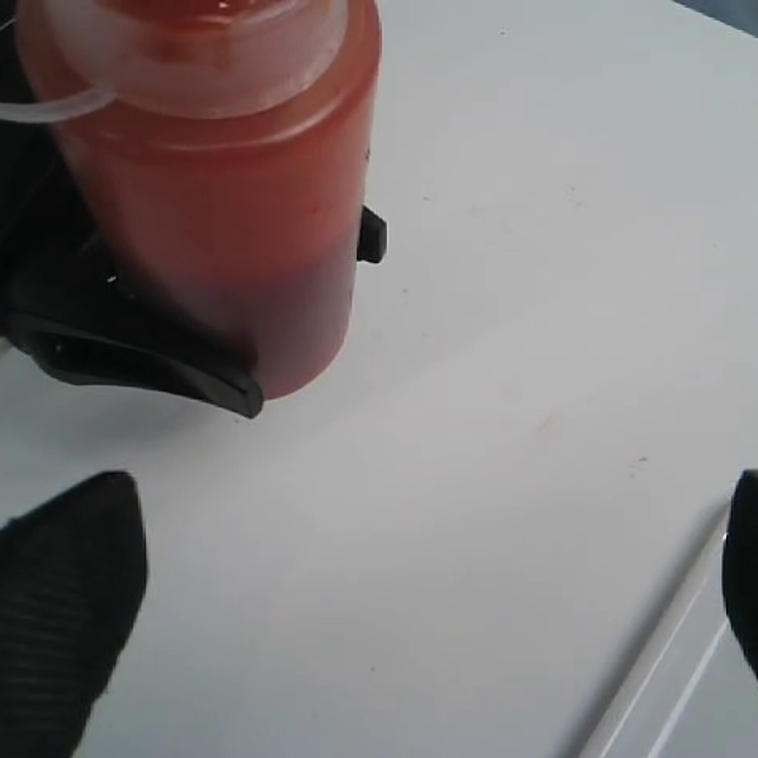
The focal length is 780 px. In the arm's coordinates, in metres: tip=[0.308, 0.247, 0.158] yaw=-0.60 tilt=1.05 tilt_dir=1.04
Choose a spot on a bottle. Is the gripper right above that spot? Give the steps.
Bottle: pixel (240, 229)
Spot straight below the gripper: below the image
Gap right in the image ≈ -0.038 m
Gap up in the image ≈ 0.072 m
Image right, in the arm's axes = (cos(yaw), sin(yaw)) = (cos(-0.60), sin(-0.60)) = (0.825, -0.565)
Image up, in the arm's axes = (-sin(yaw), cos(yaw)) = (0.565, 0.825)
Move = gap right · image right + gap up · image up = -0.038 · (0.825, -0.565) + 0.072 · (0.565, 0.825) = (0.009, 0.081) m
Goal = tip + move = (0.308, 0.247) + (0.009, 0.081) = (0.317, 0.328) m
Length of the move = √(0.009² + 0.081²) = 0.081 m
Lined up (within 0.02 m)? 0.081 ≥ 0.02, so no
